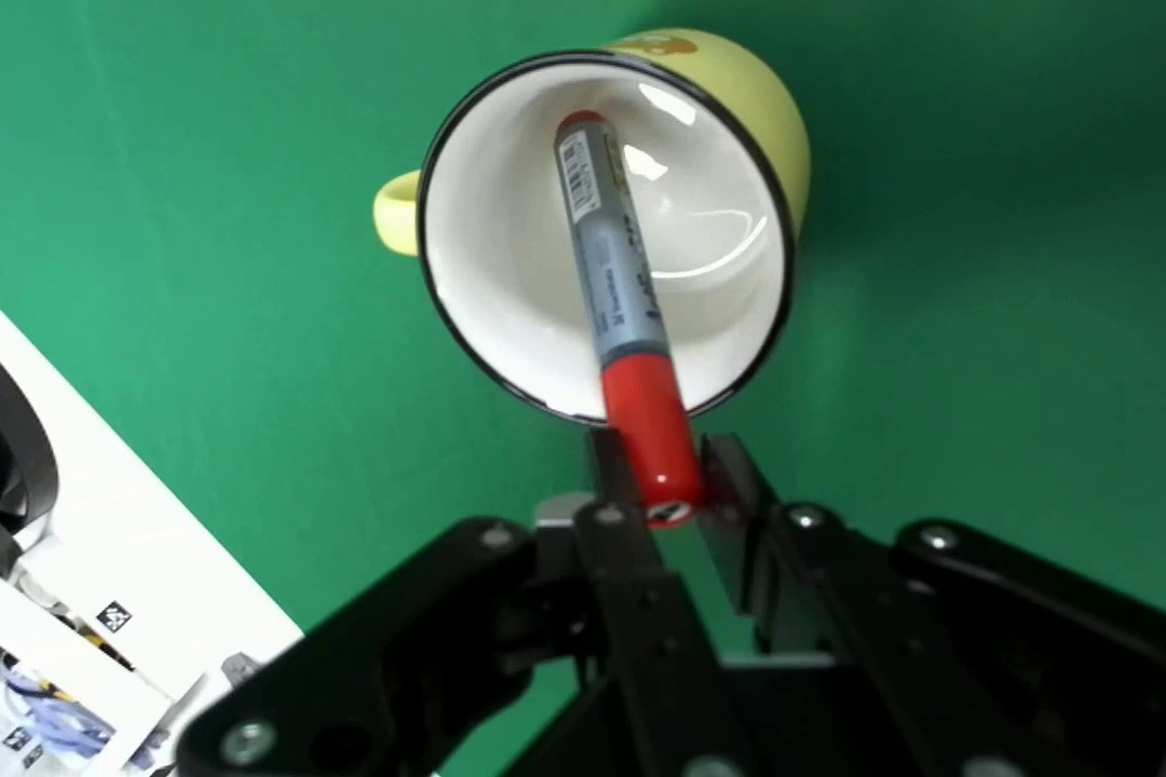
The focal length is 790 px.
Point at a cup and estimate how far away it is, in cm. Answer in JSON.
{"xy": [695, 104], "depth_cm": 16.5}
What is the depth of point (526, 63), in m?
0.17
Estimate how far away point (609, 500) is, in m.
0.13
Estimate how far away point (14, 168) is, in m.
0.39
